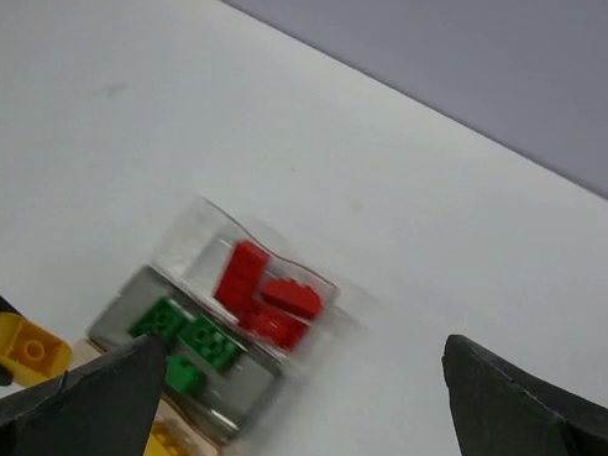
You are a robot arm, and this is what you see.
Of the yellow lego at [20, 345] and the small green lego at [166, 318], how many sit further right in the photo than the small green lego at [166, 318]: one or none?
none
In a list sorted by decreasing x-coordinate, would an object exactly at the image centre come after or before the yellow lego at [20, 345]?
before
When listing objects in order starting from the image's left edge, does the small green lego at [166, 318] come before or after the gripper?
before
